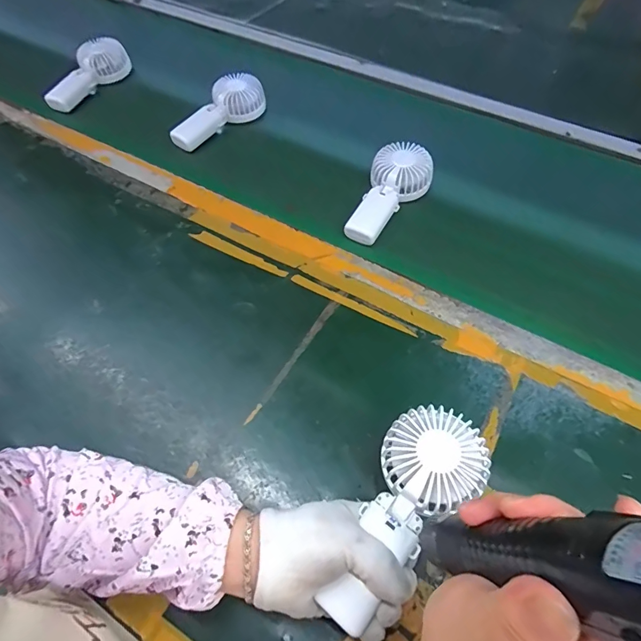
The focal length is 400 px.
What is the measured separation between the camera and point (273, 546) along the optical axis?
0.286 metres

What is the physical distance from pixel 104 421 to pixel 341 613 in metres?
0.283

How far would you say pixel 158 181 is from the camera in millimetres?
594

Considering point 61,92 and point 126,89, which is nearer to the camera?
point 61,92

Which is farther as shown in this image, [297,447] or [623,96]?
[623,96]

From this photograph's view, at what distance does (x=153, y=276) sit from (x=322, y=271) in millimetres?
212

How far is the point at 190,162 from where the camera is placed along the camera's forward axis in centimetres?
68.4

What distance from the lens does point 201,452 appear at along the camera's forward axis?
0.396m

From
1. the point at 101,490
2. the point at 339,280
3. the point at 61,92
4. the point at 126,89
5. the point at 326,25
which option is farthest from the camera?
the point at 326,25

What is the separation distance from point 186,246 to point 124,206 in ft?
0.420

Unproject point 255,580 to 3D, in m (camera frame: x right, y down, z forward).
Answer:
(-0.046, 0.183, 0.283)

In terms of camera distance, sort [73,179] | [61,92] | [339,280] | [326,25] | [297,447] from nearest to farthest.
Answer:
[297,447]
[339,280]
[73,179]
[61,92]
[326,25]

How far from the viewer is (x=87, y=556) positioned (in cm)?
29.7

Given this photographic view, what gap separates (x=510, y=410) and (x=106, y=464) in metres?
0.383

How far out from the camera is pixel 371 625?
290 mm

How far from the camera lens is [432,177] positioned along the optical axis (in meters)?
0.586

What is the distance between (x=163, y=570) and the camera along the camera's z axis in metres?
0.282

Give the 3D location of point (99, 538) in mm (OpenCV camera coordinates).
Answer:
(-162, 160, 297)

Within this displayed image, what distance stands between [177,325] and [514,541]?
15.48 inches

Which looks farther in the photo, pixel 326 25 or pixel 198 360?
pixel 326 25

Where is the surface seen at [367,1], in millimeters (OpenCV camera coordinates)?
(105, -715, 904)

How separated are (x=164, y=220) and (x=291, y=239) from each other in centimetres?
17.9

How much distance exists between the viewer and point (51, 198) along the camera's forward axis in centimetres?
58.7
